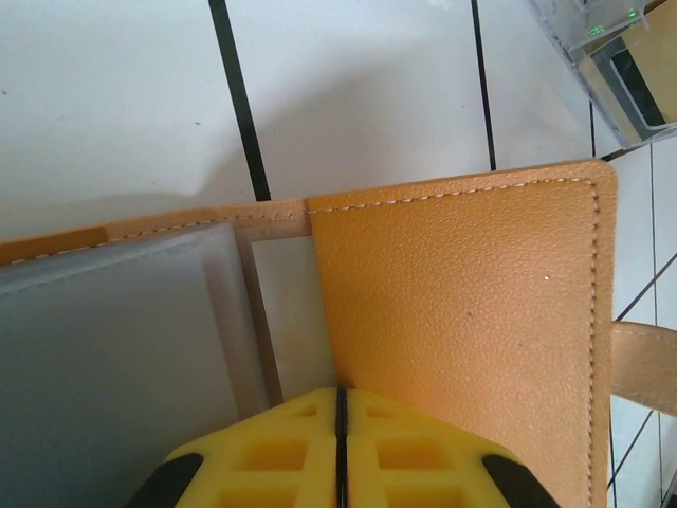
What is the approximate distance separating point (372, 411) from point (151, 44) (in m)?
0.082

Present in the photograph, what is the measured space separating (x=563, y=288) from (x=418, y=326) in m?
0.030

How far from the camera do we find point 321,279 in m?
0.092

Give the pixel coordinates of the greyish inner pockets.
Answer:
[106,360]

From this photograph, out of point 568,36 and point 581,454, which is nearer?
point 581,454

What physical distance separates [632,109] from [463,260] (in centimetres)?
20.5

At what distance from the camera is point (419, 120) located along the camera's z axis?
13.1 centimetres

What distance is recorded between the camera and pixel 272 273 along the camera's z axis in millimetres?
96

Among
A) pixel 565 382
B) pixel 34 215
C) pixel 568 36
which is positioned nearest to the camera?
pixel 34 215

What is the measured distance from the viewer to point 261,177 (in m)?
0.097

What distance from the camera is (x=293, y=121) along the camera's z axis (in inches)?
4.00

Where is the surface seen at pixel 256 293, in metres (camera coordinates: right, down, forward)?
(-0.018, 0.008, 0.095)

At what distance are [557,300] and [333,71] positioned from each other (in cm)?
7.7

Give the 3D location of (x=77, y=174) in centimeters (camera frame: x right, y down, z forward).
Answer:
(-4.6, -1.5, 7.4)

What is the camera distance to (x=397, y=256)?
0.087 m

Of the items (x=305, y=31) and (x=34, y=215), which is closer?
(x=34, y=215)

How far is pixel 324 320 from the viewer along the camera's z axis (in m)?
0.102

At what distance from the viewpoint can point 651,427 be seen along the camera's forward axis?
0.314 metres
